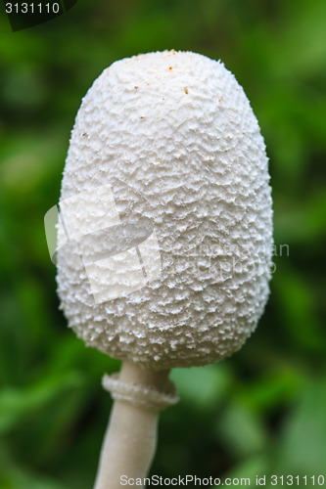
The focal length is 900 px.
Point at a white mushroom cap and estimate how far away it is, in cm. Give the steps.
Location: (168, 192)
Opposite edges: (165, 51), (165, 368)
Size in the image = 368 − 51 = 317 px
Real size ≈ 4.5 cm
Depth = focal length × real size ÷ size in the image = 900 × 4.5 ÷ 317 = 12.8 cm
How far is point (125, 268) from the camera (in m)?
0.13
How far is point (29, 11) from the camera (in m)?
0.17
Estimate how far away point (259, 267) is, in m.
0.14
